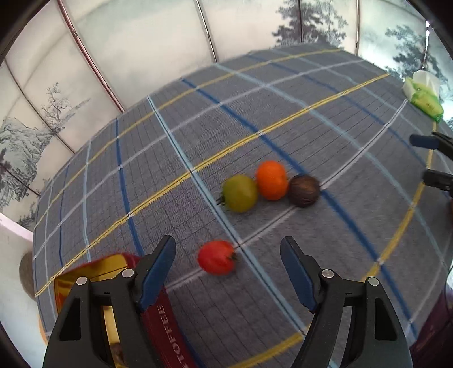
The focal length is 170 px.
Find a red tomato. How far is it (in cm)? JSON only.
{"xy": [216, 261], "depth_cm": 13.4}
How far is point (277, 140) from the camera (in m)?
0.21
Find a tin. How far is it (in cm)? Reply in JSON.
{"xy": [158, 320], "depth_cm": 11.2}
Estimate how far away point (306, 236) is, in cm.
15.1
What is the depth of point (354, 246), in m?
0.13
